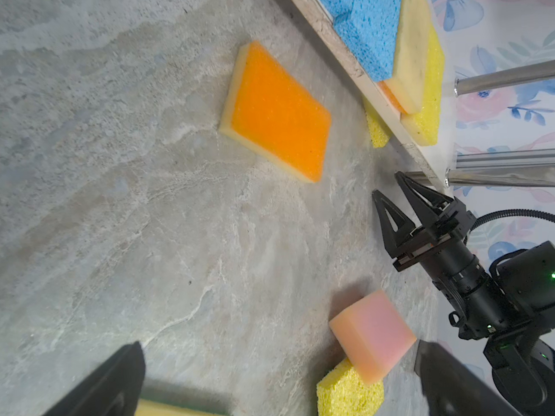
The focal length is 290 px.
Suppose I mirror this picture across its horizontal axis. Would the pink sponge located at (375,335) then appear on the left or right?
right
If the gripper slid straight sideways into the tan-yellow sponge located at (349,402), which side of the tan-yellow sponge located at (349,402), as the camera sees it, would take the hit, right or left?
left
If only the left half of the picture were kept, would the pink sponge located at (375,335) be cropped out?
yes
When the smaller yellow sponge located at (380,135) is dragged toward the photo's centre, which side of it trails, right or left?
right
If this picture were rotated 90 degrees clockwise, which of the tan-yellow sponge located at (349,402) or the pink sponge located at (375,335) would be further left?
the tan-yellow sponge
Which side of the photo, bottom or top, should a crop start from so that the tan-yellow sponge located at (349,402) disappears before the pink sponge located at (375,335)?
bottom
